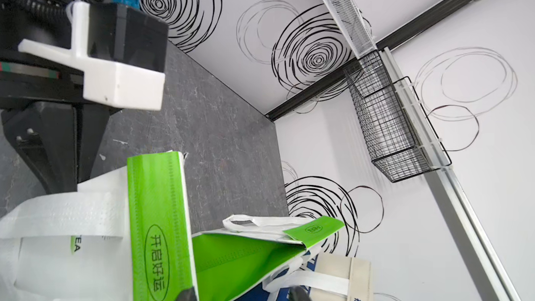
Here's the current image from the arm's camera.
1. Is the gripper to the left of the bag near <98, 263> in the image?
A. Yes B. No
B
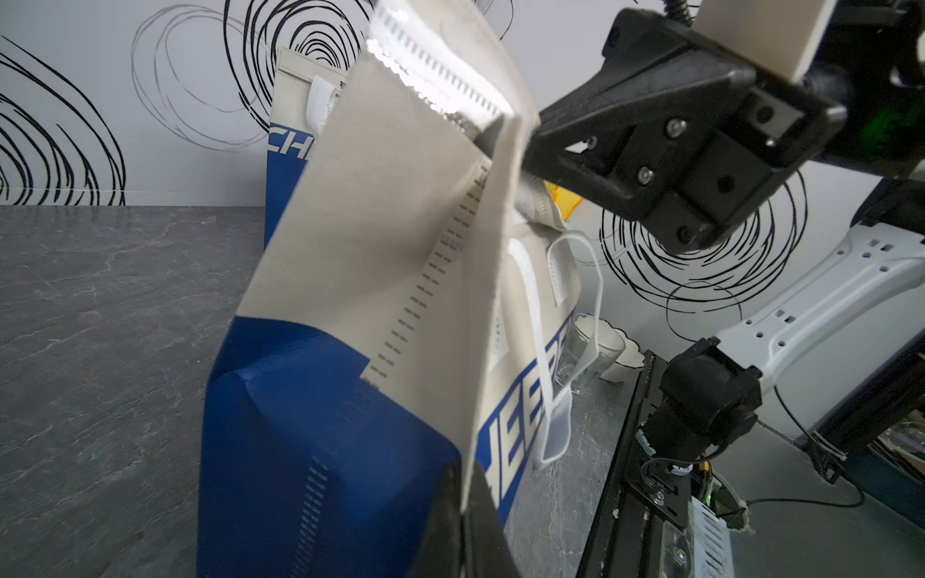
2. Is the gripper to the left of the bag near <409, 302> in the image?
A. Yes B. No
B
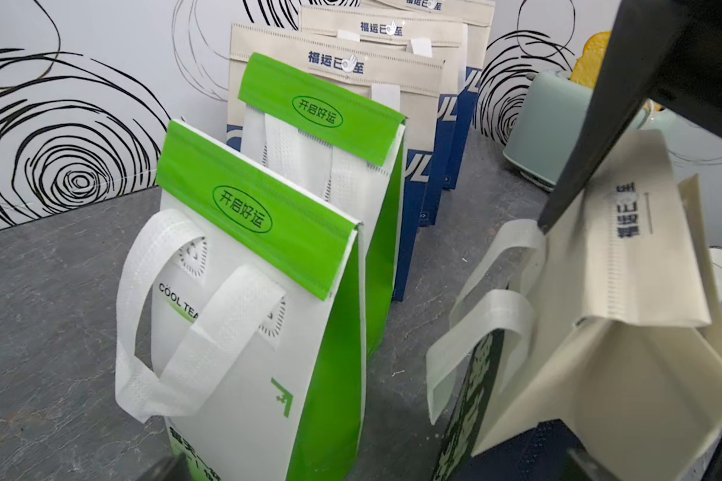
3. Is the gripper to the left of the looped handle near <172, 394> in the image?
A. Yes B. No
B
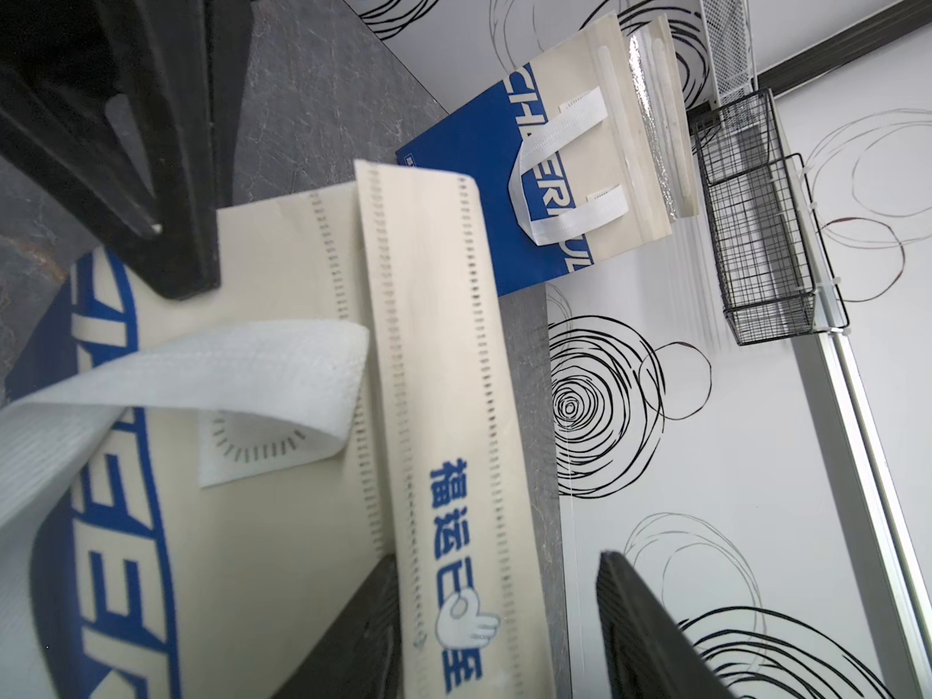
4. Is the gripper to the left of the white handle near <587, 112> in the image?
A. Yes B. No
A
